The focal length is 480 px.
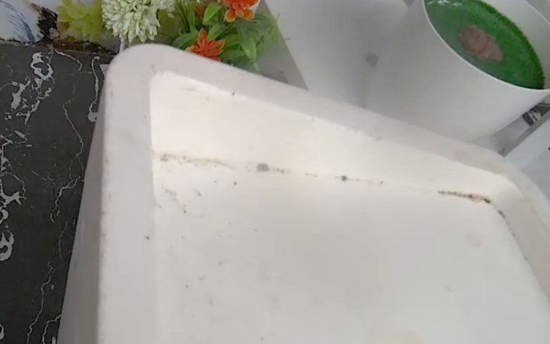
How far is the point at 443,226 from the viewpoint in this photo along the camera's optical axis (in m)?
0.227

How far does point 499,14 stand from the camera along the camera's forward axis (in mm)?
423

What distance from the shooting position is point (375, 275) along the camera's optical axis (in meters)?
0.187

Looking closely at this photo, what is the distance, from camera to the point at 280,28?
1.452ft

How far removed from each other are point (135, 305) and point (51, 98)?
0.434 m

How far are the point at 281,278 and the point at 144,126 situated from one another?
0.065 meters

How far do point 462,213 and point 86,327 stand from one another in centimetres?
18.5

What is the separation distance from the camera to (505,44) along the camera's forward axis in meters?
0.405

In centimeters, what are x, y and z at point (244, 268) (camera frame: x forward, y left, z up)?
(15.7, 1.1, -2.9)

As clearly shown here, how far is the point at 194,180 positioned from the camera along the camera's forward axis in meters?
0.169

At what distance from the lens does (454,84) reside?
13.87 inches

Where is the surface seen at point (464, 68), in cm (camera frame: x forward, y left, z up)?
(34.2, -10.5, 5.6)

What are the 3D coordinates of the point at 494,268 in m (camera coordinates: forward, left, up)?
(0.226, -0.084, -0.038)

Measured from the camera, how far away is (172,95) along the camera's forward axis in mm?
163

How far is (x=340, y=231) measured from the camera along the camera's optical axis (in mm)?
192
